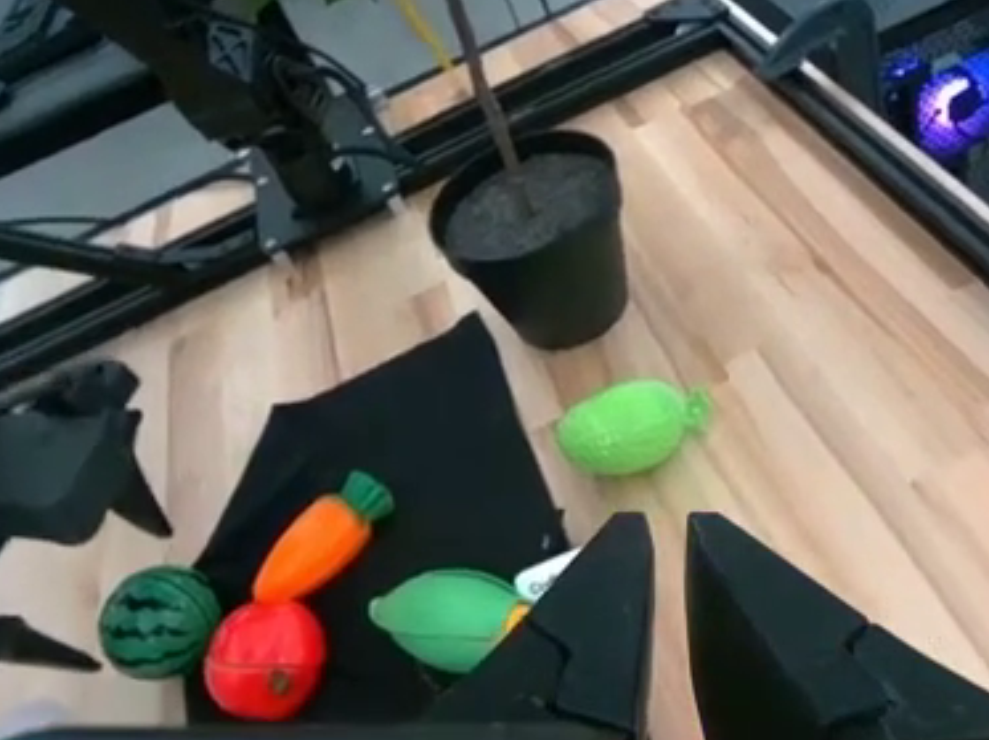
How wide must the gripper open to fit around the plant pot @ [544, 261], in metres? 0.100 metres.
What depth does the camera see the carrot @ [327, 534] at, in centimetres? 47.8 centimetres.
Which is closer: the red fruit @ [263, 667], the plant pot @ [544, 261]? The red fruit.
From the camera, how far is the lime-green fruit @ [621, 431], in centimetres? 45.7 centimetres.
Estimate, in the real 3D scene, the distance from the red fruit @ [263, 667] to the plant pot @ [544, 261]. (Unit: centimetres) 25.7 centimetres.
